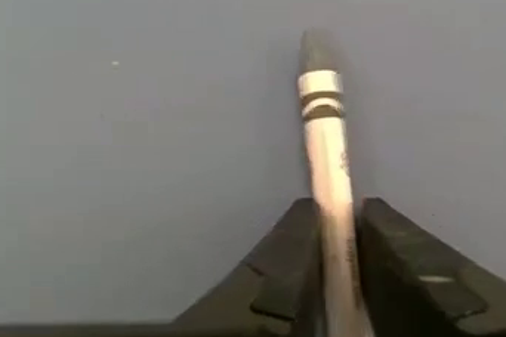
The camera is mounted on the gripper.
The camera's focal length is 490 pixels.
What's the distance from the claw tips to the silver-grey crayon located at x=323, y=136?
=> Close to 0.023 m.
